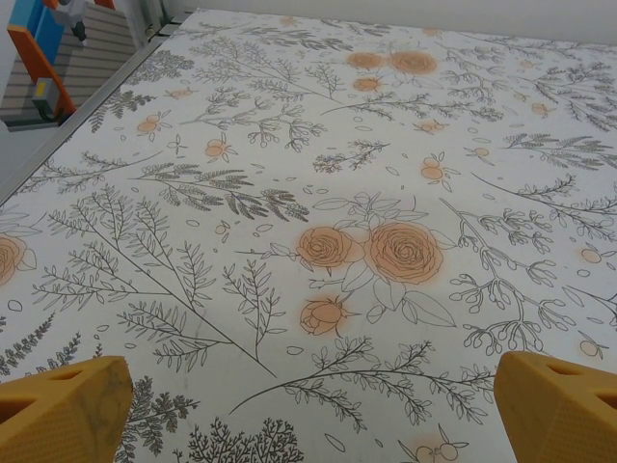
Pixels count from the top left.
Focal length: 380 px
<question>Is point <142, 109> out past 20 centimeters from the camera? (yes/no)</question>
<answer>yes</answer>
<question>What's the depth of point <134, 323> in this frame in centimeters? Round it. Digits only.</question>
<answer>17</answer>
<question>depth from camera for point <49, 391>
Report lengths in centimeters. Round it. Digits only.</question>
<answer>7</answer>
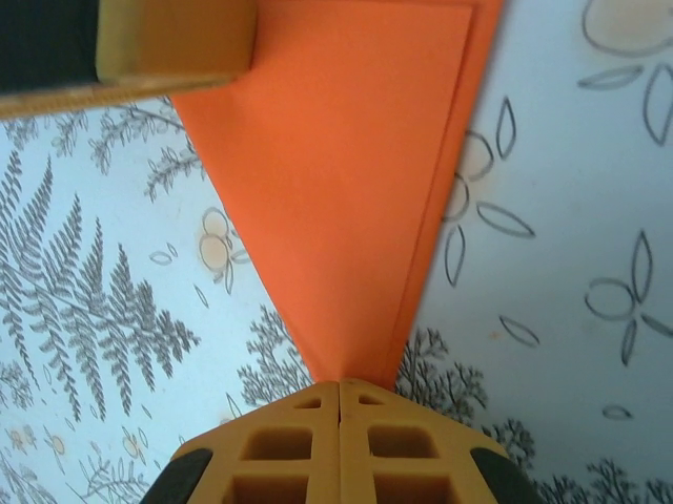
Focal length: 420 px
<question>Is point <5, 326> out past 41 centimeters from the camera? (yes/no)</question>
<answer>no</answer>
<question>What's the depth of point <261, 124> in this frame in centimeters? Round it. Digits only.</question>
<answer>9</answer>
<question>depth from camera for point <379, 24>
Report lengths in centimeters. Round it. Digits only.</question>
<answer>7</answer>
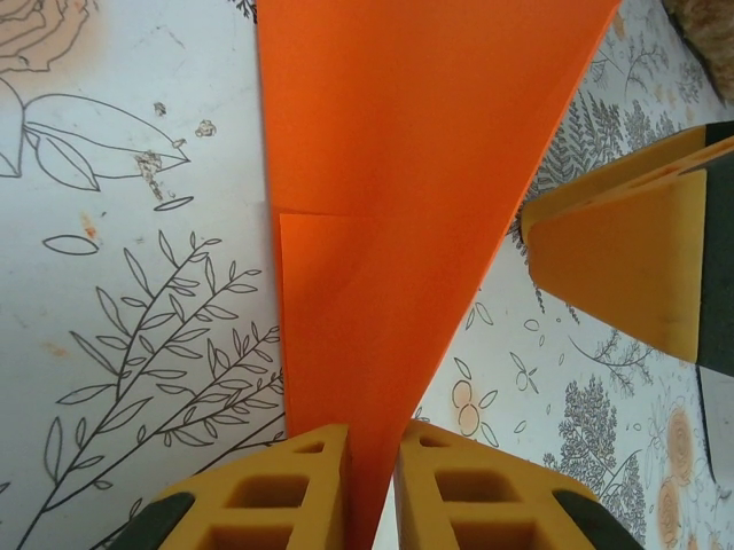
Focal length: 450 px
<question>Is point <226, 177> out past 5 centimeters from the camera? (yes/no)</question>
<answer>yes</answer>
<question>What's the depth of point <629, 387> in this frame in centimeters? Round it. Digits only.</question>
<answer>21</answer>
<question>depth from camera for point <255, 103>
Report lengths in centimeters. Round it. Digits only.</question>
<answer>10</answer>
